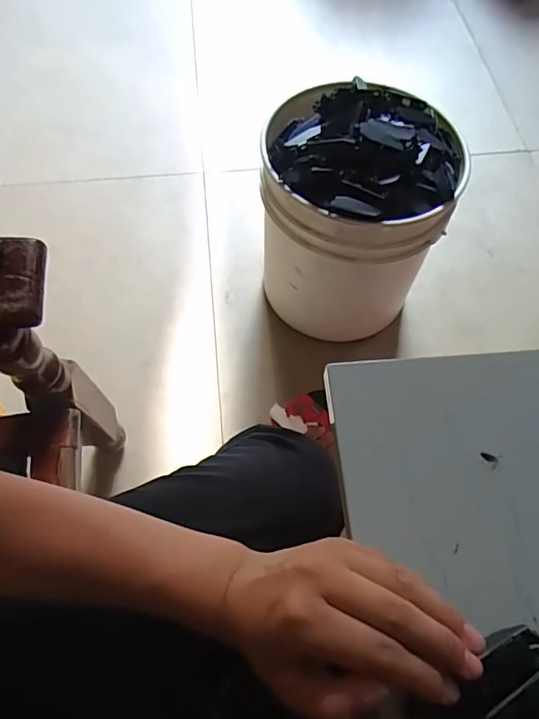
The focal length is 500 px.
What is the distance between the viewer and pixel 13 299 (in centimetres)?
40.2

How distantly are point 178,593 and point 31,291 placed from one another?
26.7 cm

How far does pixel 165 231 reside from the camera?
1.13m

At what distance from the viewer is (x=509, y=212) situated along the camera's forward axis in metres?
1.14

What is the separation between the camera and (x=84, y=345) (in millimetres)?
988

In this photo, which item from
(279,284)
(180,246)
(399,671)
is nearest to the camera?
(399,671)

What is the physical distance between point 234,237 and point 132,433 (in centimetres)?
62.9

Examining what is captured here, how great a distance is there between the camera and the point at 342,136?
0.70m

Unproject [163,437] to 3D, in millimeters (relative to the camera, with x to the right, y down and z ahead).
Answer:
(-187, 137, 882)

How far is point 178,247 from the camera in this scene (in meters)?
1.13

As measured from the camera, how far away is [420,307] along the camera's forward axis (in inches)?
40.46

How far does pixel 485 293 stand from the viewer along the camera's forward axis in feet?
3.44

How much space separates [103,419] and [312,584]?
554 mm

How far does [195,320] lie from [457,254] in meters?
0.58

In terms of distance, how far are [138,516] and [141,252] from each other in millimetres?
889

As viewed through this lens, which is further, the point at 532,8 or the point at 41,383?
the point at 532,8

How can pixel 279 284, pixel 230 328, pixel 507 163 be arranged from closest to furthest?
pixel 279 284
pixel 230 328
pixel 507 163

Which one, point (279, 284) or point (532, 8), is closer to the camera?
point (279, 284)

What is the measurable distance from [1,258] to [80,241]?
2.443 ft

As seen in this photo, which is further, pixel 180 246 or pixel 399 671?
pixel 180 246

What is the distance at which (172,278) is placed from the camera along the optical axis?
110.1cm

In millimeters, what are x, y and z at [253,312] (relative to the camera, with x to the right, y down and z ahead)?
(-33, -97, 1024)

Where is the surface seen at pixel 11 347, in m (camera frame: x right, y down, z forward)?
(-0.247, -0.012, 0.477)
